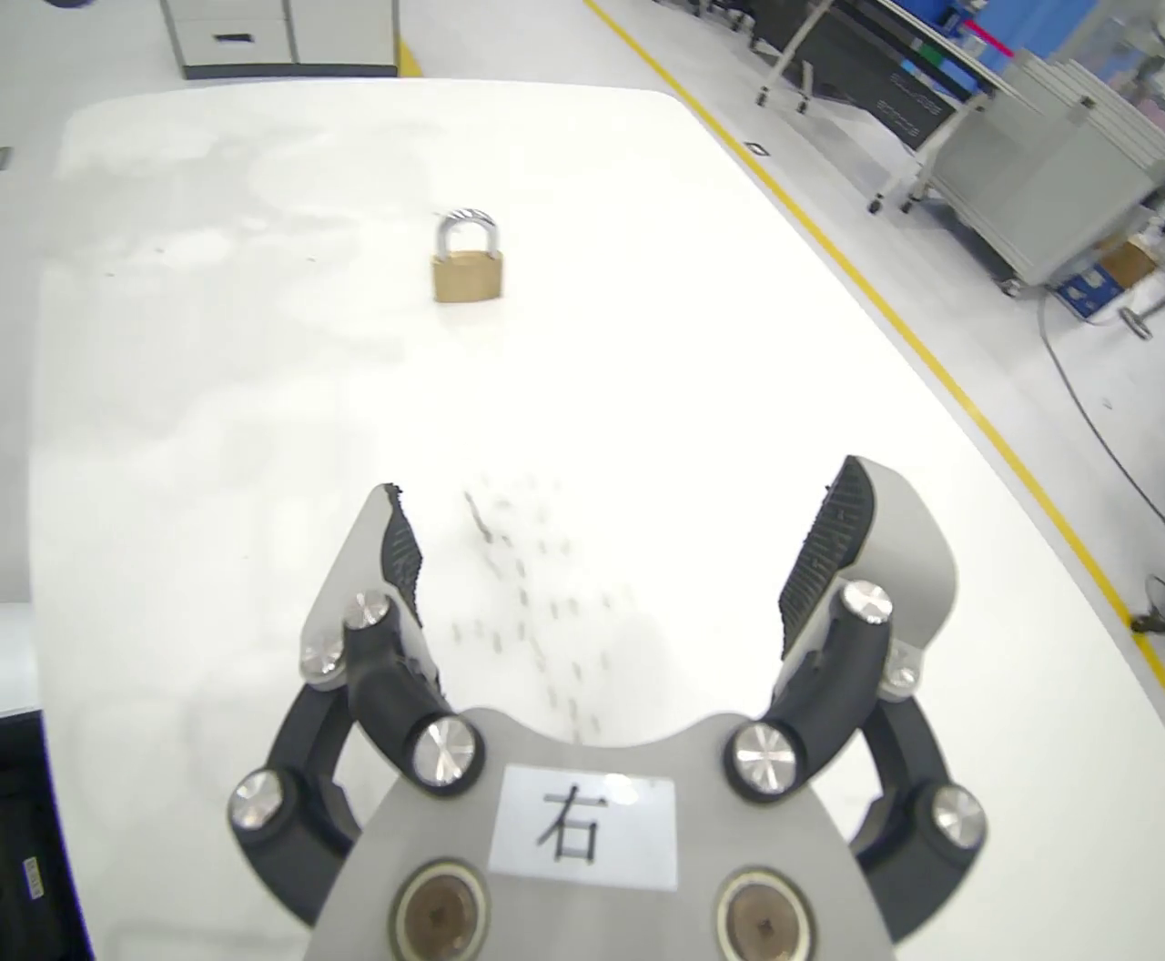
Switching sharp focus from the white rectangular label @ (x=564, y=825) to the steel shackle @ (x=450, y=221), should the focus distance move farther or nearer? Farther.
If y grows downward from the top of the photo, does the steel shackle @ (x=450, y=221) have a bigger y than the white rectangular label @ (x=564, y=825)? No.
